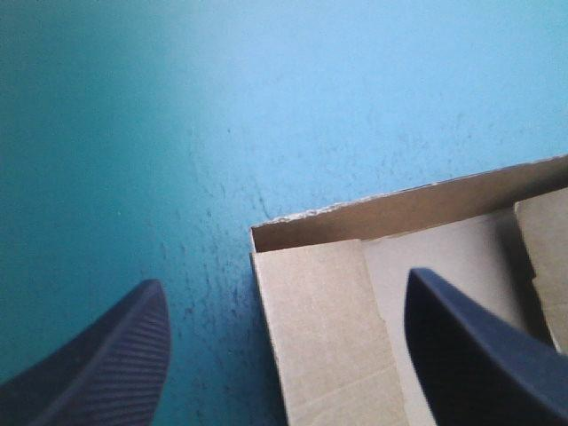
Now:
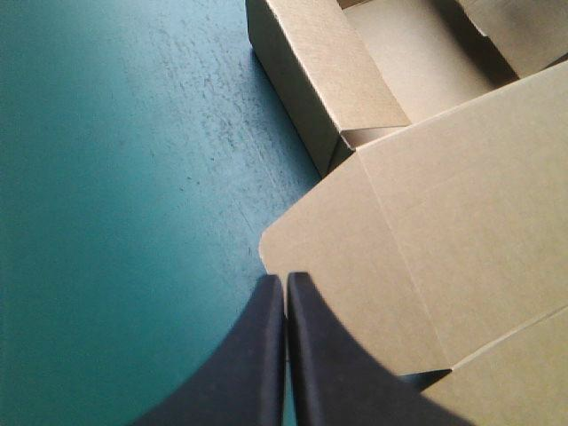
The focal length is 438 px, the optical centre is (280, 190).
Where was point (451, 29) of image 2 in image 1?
[516, 295]
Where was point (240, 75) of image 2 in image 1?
[232, 312]
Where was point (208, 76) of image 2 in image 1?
[191, 306]
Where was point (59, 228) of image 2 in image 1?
out of view
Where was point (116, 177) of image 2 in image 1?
out of view
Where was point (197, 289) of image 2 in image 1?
out of view
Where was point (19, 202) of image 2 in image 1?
out of view
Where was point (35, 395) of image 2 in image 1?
out of view
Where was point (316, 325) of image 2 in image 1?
on the gripper
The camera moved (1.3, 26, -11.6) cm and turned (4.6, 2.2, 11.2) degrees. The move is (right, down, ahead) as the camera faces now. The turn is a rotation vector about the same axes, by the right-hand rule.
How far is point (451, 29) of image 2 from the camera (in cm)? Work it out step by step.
In image 1: (516, 295)
Lens distortion: small
With the camera's turn undone = (516, 295) rotated by (-4.6, -2.2, -11.2) degrees = (518, 284)
Disparity in y = 284 − 29 = 255 px
Pixels from centre = 284 − 190 = 94 px
Depth = (focal length × move down − pixels from centre × move ahead) / disparity = (438 × 26 − 94 × (-11.6)) / 255 = (11388 − (-1090.4)) / 255 = 12478.4 / 255 = 48.9 cm
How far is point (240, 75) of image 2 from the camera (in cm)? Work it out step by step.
In image 1: (232, 312)
Lens distortion: small
With the camera's turn undone = (232, 312) rotated by (-4.6, -2.2, -11.2) degrees = (242, 360)
Disparity in y = 360 − 75 = 285 px
Pixels from centre = 360 − 190 = 170 px
Depth = (focal length × move down − pixels from centre × move ahead) / disparity = (438 × 26 − 170 × (-11.6)) / 285 = (11388 − (-1972)) / 285 = 13360 / 285 = 46.9 cm
